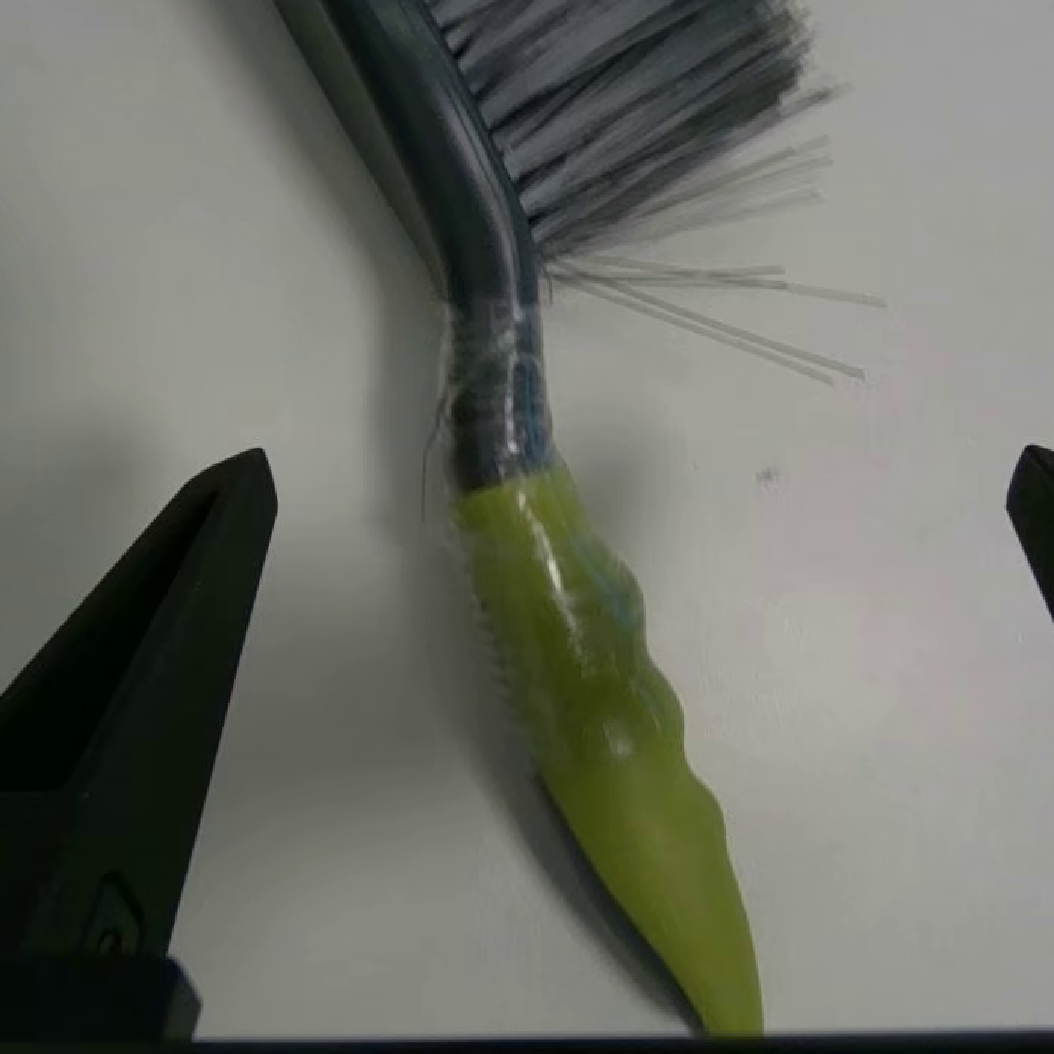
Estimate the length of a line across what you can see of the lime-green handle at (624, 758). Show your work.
Actual size ≈ 2.5 cm
Edges: (546, 787), (681, 738)
Apparent size = √((681 − 546)² + (787 − 738)²) = 144 px
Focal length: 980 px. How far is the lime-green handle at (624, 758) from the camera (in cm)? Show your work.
Depth = focal length × actual size ÷ apparent size = 980 × 2.5 ÷ 144 = 17.0 cm
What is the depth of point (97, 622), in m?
0.088
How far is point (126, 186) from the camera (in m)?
0.179
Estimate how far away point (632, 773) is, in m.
0.163
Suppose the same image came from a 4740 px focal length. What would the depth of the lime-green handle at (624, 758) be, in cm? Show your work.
Depth = focal length × actual size ÷ apparent size = 4740 × 2.5 ÷ 144 = 82.3 cm
